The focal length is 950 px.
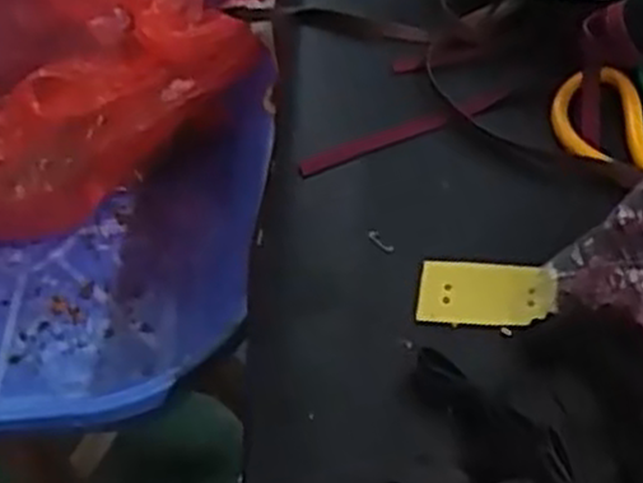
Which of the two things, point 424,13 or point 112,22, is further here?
point 112,22

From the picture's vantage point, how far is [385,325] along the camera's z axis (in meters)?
0.47

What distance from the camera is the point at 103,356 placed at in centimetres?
81.5

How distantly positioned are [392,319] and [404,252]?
0.159 ft

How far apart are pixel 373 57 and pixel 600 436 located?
29.9 centimetres

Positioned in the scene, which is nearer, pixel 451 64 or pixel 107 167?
pixel 451 64

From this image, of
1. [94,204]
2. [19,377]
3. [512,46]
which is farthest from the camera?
[94,204]

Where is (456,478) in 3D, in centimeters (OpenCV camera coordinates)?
(5.7, 10.0, 40.5)

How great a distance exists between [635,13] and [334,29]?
20.8 cm

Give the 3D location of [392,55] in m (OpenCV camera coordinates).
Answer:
(0.046, -0.119, 0.607)

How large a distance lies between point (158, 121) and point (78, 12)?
0.526 ft

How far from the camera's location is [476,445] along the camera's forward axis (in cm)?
40.2

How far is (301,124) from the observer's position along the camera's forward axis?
581 millimetres

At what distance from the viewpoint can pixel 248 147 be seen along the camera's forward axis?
0.82 metres

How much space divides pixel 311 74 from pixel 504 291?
0.697ft

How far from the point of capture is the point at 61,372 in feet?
2.65

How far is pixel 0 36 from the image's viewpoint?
3.181ft

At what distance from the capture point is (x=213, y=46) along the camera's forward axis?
30.66 inches

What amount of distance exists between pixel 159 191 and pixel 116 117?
8.5cm

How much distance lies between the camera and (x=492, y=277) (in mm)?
479

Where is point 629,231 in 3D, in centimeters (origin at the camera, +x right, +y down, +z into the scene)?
(13.8, -0.5, 42.9)

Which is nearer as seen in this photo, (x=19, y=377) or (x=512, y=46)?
(x=512, y=46)

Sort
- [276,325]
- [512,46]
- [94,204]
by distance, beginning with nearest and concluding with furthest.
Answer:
[276,325] → [512,46] → [94,204]
